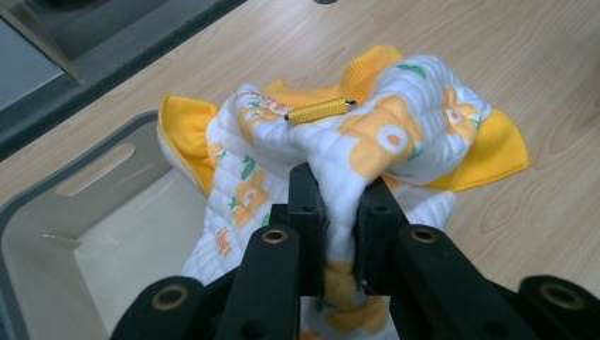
The picture puts the spot at pixel <91, 85> at a depth of 123.9 cm.
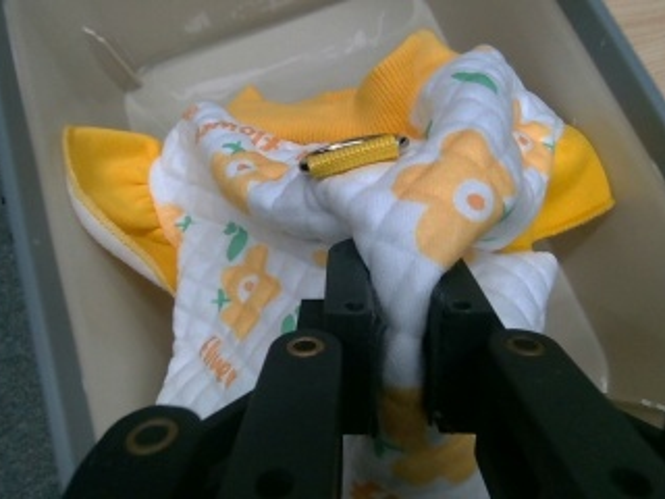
The picture puts the spot at pixel <605, 421> at a depth of 5.3 cm.
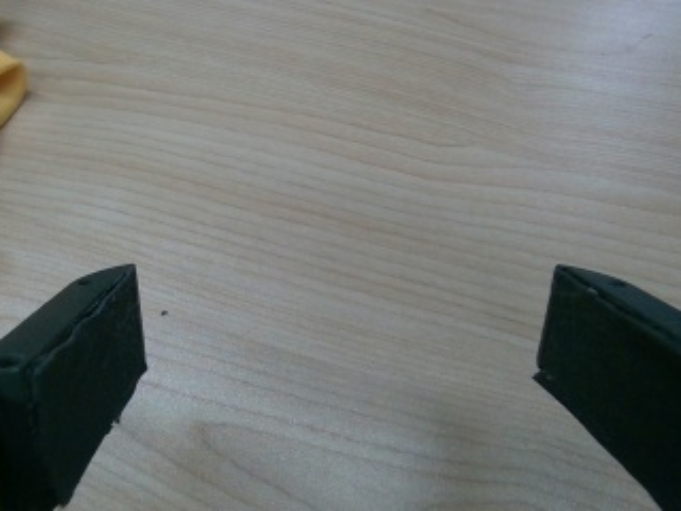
The picture puts the spot at pixel <337, 339> at a depth of 13.3 cm.
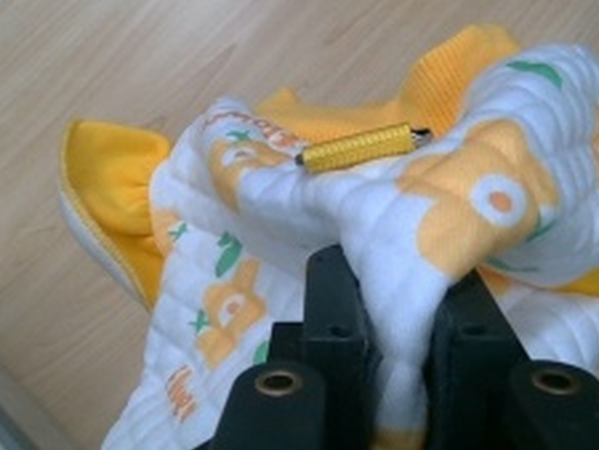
The picture puts the spot at pixel <73, 299> at a depth of 33.8 cm.
